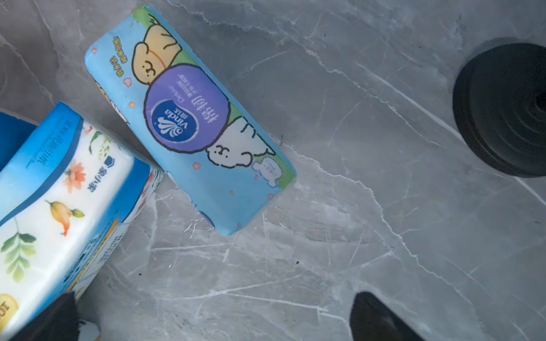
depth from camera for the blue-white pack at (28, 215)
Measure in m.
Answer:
0.146
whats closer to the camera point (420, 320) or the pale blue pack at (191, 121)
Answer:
pale blue pack at (191, 121)
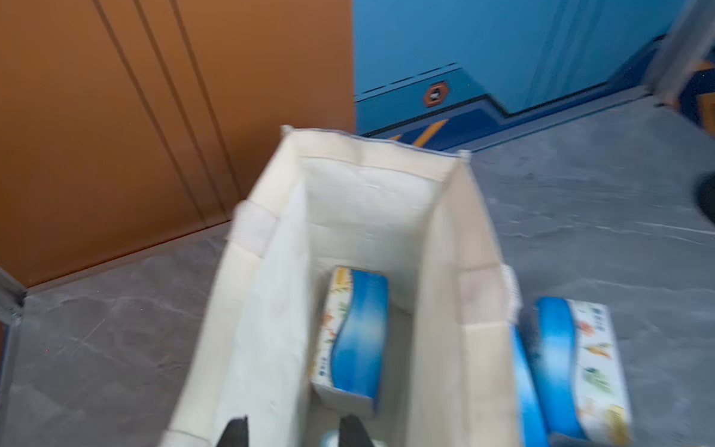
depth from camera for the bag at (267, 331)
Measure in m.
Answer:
0.343
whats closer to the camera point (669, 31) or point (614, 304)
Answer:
point (614, 304)
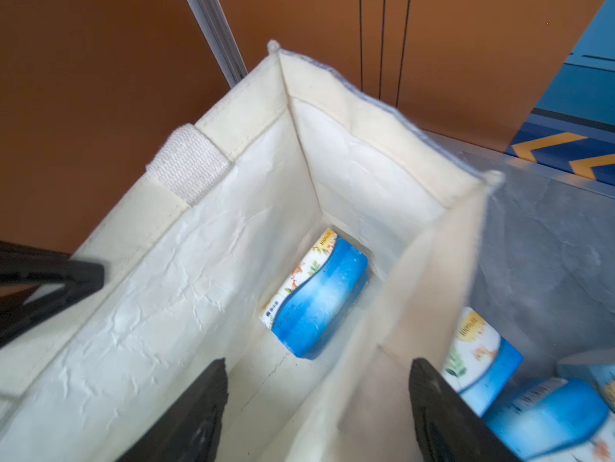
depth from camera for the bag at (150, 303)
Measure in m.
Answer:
0.198
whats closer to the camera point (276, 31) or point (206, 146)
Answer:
point (206, 146)
